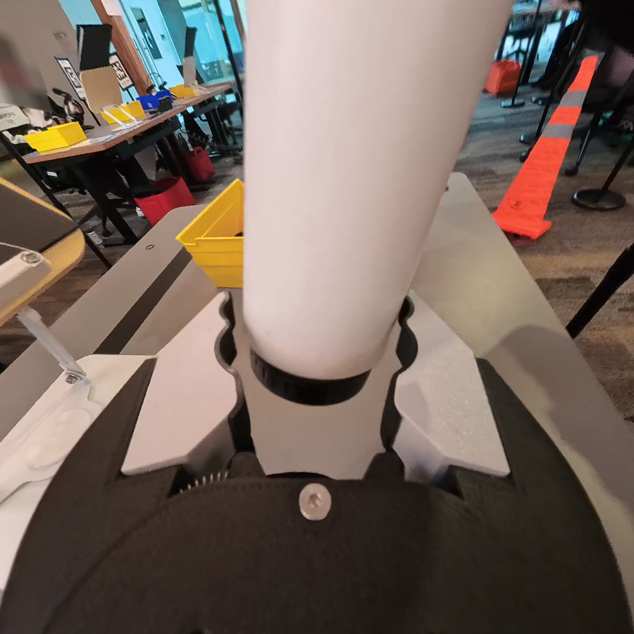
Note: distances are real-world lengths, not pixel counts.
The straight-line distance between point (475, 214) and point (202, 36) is 691.2 centimeters.
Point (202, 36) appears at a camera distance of 479.3 centimeters.
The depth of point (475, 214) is 47.7 centimeters.
